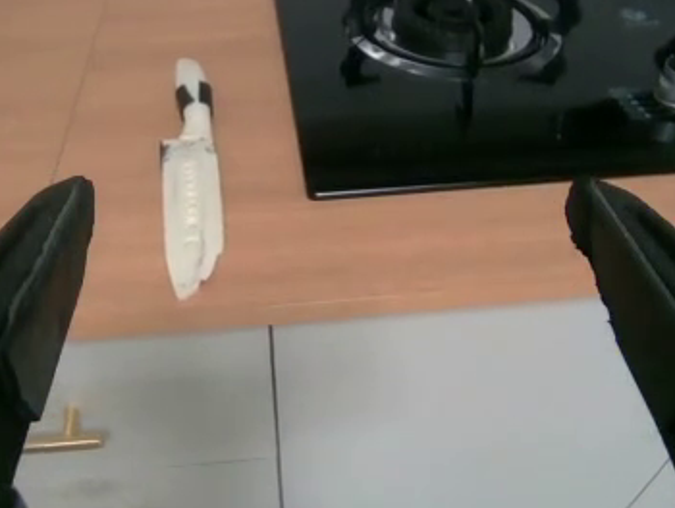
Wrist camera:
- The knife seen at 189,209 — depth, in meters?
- I'd say 0.415 m.
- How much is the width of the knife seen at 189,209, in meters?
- 0.038 m wide.
